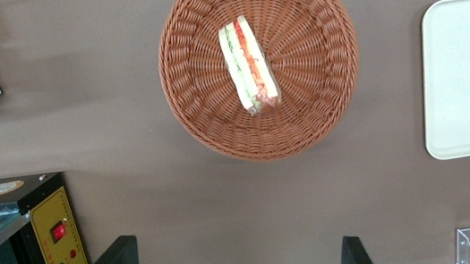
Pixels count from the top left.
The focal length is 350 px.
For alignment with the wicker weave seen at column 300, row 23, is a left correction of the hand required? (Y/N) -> N.
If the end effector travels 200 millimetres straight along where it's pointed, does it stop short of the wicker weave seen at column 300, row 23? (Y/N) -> Y.
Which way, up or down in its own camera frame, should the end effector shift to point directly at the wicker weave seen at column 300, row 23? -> Up.
